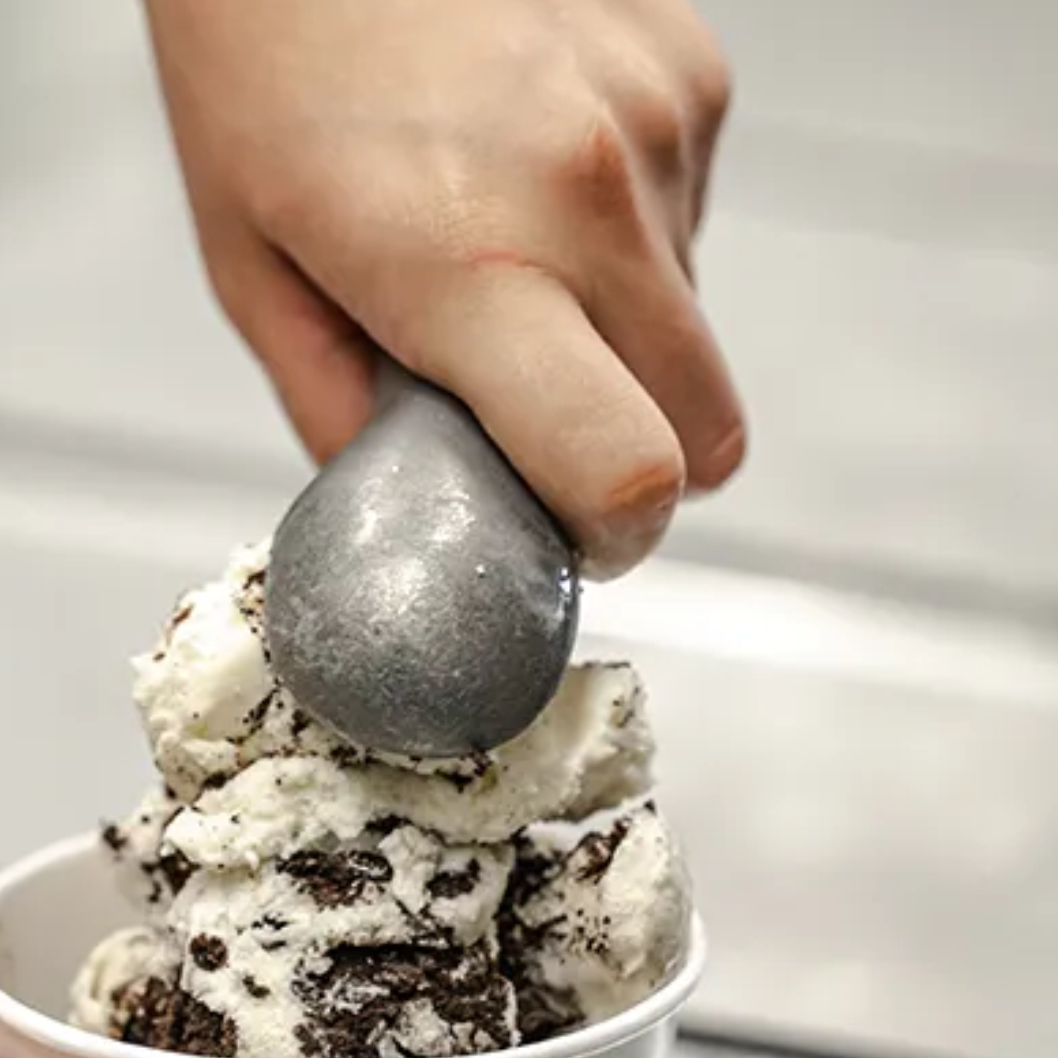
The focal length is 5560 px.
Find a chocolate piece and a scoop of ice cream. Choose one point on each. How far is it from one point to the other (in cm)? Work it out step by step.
Chocolate piece: at (404, 1004), depth ≈ 73.1 cm
Scoop of ice cream: at (377, 868), depth ≈ 73.8 cm
Offset in the image plane ≈ 1.8 cm
Depth offset = 73.8 - 73.1 = 0.7 cm
Straight-line distance = √(offset in the image plane² + depth offset²) = √(1.8² + 0.7²) = 1.9 cm
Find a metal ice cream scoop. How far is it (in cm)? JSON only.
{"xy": [421, 584], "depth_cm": 72.5}
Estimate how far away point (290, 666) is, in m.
0.735
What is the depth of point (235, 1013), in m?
0.735
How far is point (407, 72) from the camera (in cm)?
79.6
